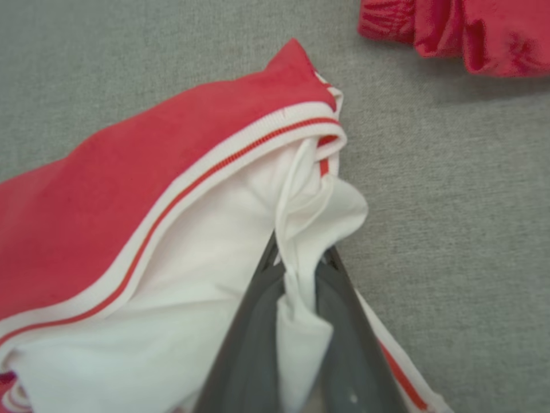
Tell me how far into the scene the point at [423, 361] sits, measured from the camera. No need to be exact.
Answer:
~10 centimeters.
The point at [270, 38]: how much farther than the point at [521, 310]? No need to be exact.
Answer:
~4 centimeters.
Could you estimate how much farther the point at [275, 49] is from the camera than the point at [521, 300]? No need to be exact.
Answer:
~4 centimeters.
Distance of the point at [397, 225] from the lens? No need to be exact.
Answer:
~11 centimeters.
